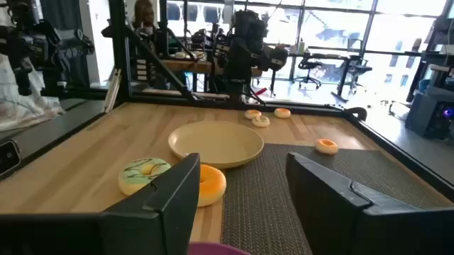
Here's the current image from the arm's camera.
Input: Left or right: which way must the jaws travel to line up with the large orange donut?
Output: Left.
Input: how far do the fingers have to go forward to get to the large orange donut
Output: 198 mm.
